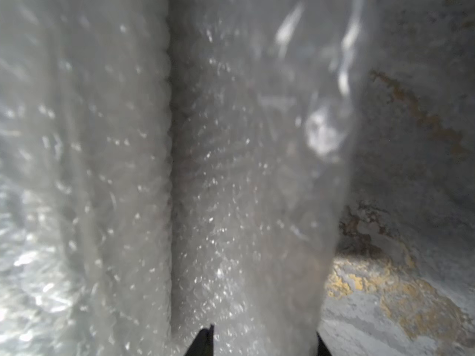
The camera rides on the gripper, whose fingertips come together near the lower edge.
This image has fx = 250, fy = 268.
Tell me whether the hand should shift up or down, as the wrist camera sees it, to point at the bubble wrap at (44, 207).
In the picture, up.

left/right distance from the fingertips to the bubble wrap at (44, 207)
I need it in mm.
That's 54 millimetres to the left.

